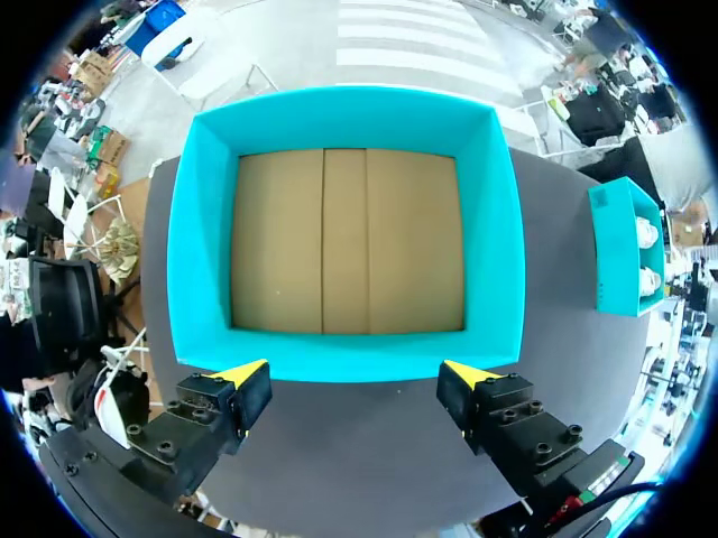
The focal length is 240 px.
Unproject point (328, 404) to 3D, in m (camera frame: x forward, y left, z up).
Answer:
(0.336, 0.045, -0.206)

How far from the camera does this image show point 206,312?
0.262 meters

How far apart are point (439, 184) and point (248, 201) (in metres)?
0.295

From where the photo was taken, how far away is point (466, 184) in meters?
0.307

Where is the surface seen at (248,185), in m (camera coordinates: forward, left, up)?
(0.327, 0.170, 0.140)

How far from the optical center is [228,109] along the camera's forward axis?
0.199 meters

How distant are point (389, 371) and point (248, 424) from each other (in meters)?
0.149

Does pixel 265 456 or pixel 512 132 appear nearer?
pixel 265 456

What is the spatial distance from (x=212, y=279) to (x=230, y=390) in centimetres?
26.1

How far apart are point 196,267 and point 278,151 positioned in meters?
0.216

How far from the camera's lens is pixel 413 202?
0.332 meters

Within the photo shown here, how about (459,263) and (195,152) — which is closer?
(195,152)

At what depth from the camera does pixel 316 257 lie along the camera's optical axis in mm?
329

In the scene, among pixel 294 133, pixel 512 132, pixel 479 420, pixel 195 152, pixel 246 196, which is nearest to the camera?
pixel 479 420

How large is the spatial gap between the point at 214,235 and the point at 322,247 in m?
0.156

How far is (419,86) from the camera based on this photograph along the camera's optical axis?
3.501 ft

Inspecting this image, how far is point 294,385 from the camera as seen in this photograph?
0.335 metres

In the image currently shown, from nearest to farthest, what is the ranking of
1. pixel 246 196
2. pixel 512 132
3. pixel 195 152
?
1. pixel 195 152
2. pixel 246 196
3. pixel 512 132

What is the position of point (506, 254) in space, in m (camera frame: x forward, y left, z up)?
(0.225, -0.166, 0.022)

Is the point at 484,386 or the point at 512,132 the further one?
the point at 512,132

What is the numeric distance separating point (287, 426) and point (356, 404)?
0.130m

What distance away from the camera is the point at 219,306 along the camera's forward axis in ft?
0.971

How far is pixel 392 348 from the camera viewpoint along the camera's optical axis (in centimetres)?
27.2
